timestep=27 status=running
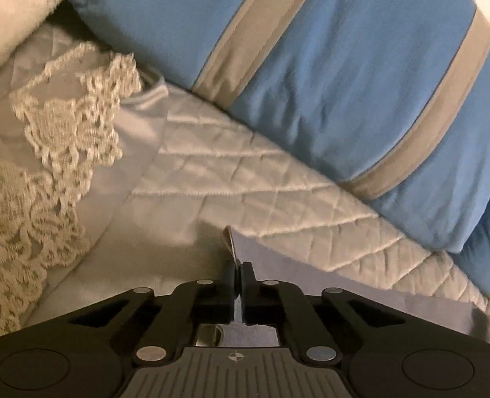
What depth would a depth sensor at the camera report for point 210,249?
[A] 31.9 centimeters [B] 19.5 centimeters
B
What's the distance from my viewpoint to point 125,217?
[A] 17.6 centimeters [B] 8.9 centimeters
A
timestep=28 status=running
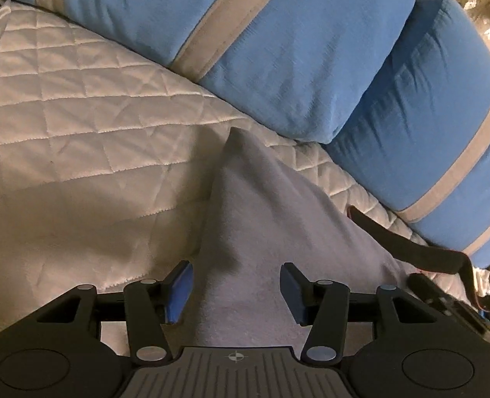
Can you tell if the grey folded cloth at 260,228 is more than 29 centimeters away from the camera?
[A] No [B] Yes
A
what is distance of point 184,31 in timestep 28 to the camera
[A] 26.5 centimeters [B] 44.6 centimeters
A
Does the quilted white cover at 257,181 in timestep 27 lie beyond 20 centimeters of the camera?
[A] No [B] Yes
B
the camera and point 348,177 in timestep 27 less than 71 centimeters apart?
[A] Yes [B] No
A
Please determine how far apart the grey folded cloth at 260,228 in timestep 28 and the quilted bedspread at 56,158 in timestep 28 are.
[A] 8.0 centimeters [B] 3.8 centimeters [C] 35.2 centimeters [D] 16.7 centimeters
D
